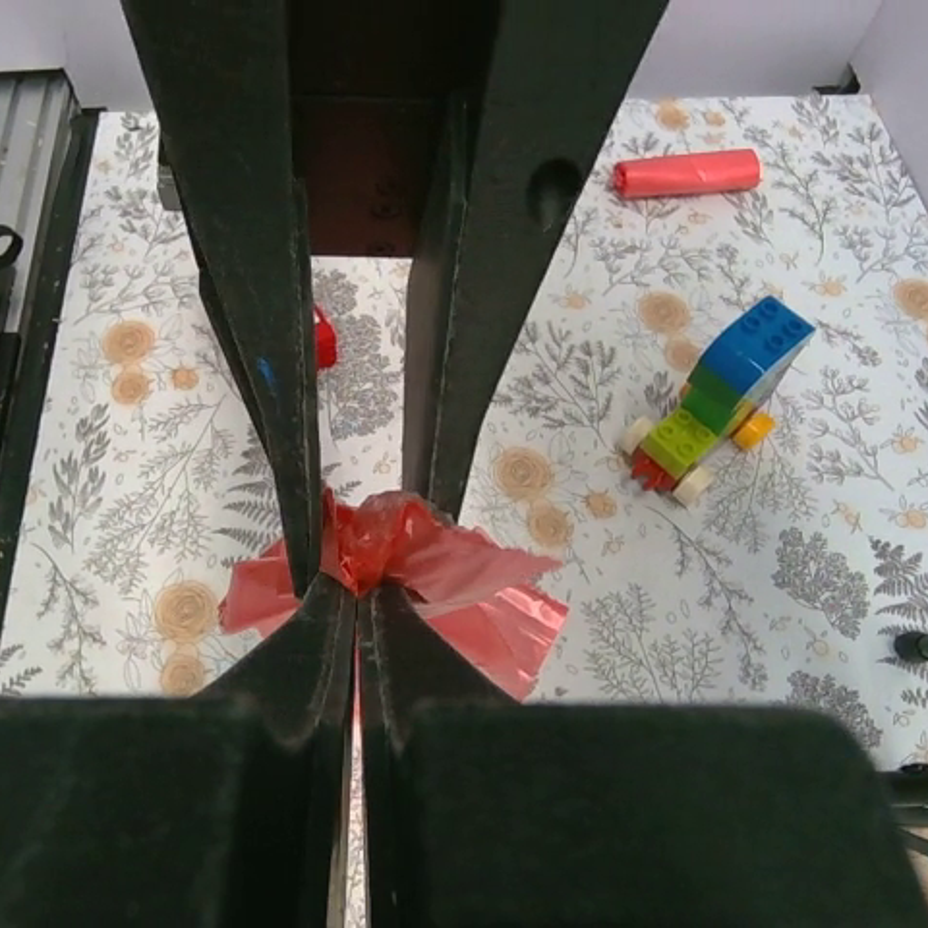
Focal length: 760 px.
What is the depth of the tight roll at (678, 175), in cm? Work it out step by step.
True size ≈ 12.2 cm
Edges: (613, 181), (759, 168)
Size in the image = √((759 - 613)² + (181 - 168)²) = 147 px
Distance = focal length × true size / size in the image = 760 × 12.2 / 147 = 63.1 cm
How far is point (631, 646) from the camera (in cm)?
46.2
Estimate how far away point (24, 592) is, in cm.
47.8
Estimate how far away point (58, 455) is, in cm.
52.2
